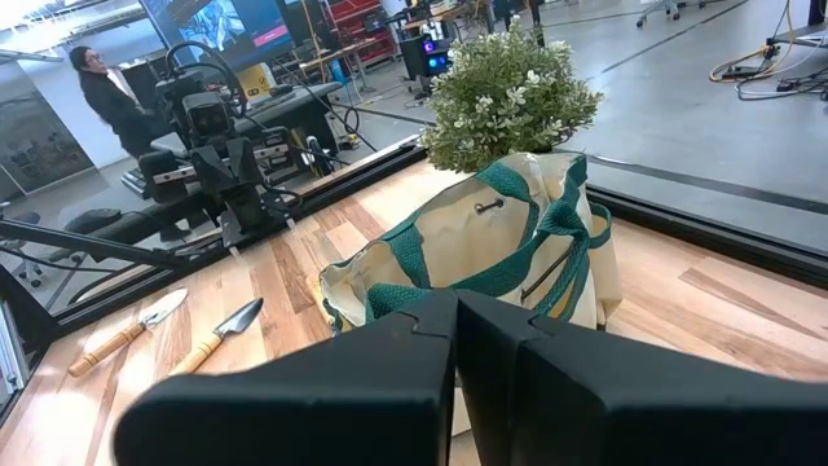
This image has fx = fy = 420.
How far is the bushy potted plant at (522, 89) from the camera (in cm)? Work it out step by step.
Actual size ≈ 15.3 cm
Opposite edges: (436, 121), (573, 71)
Size in the image = √((573 - 436)² + (121 - 71)²) = 146 px
Depth = focal length × actual size / size in the image = 420 × 15.3 / 146 = 44.0 cm
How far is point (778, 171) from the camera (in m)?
1.972
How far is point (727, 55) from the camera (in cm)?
342.2
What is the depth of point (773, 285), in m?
0.330
